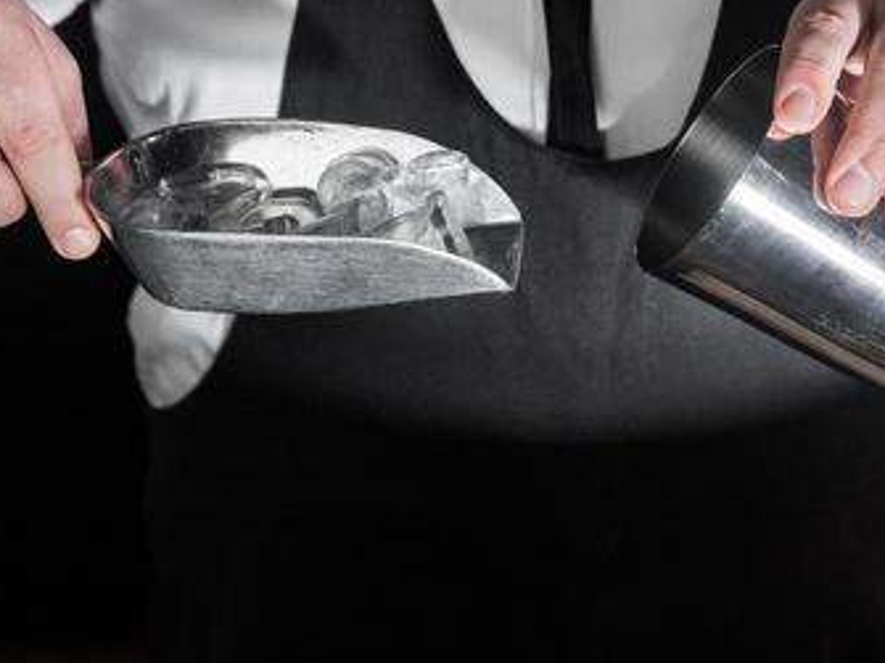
(1) depth of the metal ice scoop
Give it in inches.
Solution: 28.7 inches.
